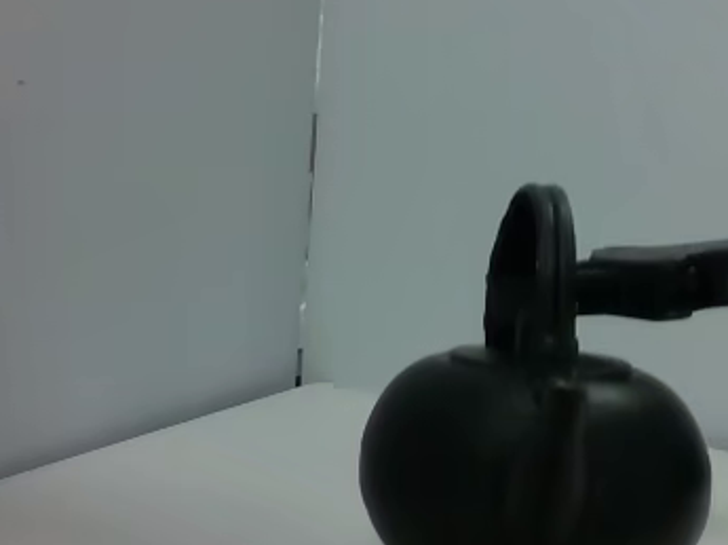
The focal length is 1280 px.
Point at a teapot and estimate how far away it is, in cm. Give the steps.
Position in the image: (532, 476)
Opposite edges: (369, 514), (627, 366)
Size in the image = √((627 − 369)² + (514 − 366)²) = 297 px
Real size ≈ 10.8 cm
Distance = focal length × real size / size in the image = 1280 × 10.8 / 297 = 46.5 cm
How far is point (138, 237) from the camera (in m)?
0.776
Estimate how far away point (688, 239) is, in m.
0.851
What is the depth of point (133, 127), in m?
0.759
